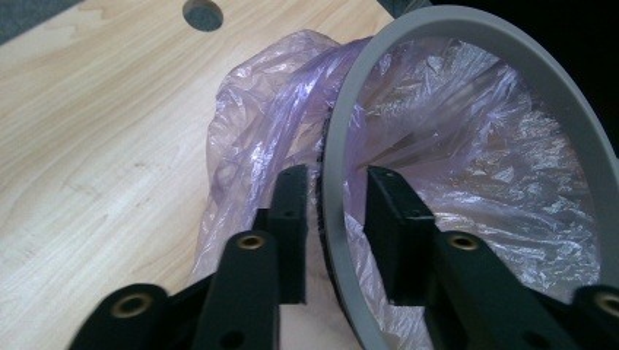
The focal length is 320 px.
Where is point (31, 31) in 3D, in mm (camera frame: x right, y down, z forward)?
(-287, -149, 325)

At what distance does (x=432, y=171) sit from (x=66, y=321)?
0.34 m

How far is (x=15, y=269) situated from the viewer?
10.91 inches

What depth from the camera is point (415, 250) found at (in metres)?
0.08

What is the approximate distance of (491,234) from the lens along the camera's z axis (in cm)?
20.6

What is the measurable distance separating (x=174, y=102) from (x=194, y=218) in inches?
5.29

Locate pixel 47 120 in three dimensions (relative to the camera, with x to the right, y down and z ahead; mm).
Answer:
(-260, -55, 312)

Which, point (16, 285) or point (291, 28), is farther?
point (291, 28)

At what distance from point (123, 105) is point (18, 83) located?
92 mm

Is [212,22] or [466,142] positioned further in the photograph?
[212,22]

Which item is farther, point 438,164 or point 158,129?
point 158,129

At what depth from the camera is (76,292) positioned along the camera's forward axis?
0.29 metres

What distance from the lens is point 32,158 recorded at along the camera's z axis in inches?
11.82

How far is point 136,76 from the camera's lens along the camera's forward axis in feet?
1.16

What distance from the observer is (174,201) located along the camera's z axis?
33.7 cm

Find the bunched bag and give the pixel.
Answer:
(248, 137)

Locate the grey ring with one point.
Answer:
[511, 80]

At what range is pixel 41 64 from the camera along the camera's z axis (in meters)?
0.32

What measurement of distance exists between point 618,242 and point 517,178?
68 mm
